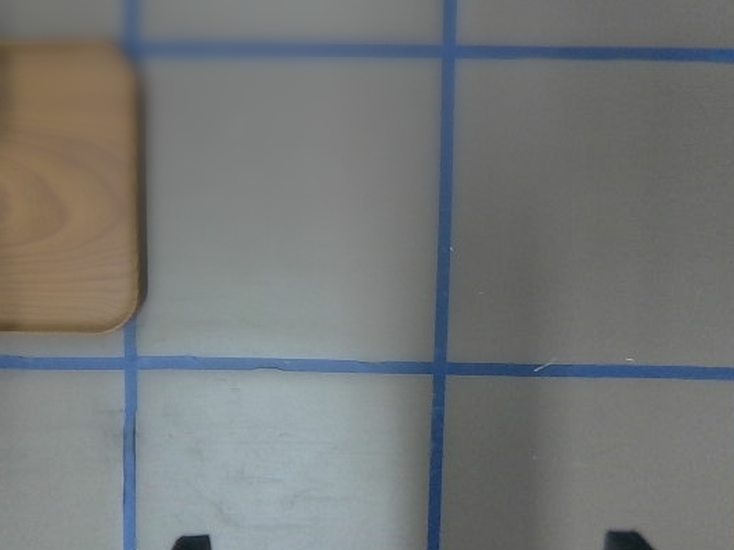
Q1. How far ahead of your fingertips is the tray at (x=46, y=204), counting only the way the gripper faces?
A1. Still 34.4 cm.

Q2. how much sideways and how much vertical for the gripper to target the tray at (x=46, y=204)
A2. 24.9 cm left and 10.9 cm up in the end effector's frame.

